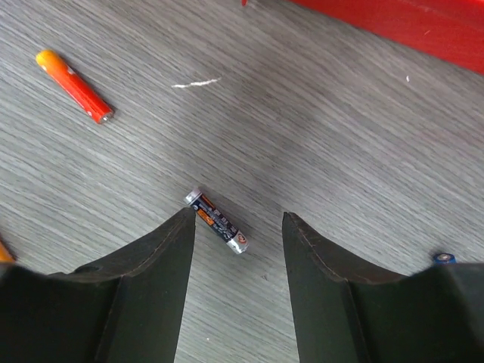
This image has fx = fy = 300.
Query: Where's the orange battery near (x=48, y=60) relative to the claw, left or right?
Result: left
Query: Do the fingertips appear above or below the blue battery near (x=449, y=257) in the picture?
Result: above
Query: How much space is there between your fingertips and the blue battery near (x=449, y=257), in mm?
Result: 121 mm
